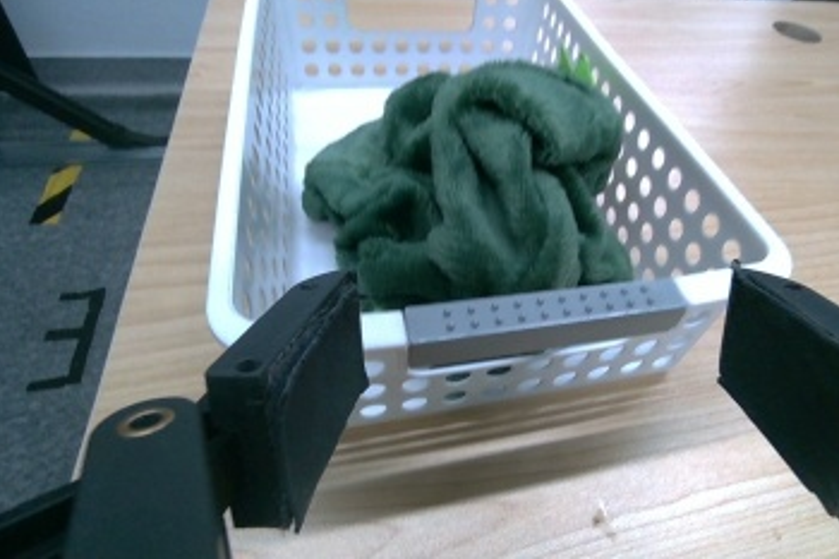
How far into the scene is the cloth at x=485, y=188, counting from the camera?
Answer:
17.8cm
